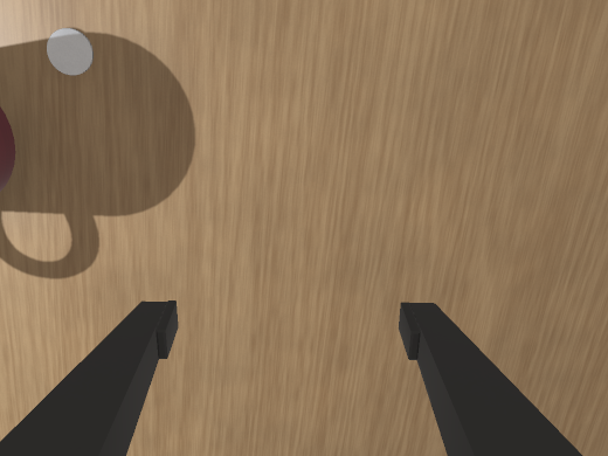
1. Depth-wise, how much farther is the point at (x=33, y=298) than the coin near (x=69, y=52), in cm?
5.3
2. Which lies at a shorter distance from the camera: the point at (x=59, y=299) or the point at (x=208, y=81)?
point at (x=208, y=81)
3. camera to the point at (x=142, y=204) distance pls
Answer in cm.
32.3
4. How far into the scene is the point at (x=126, y=40), counting from the camera, in cm?
29.1
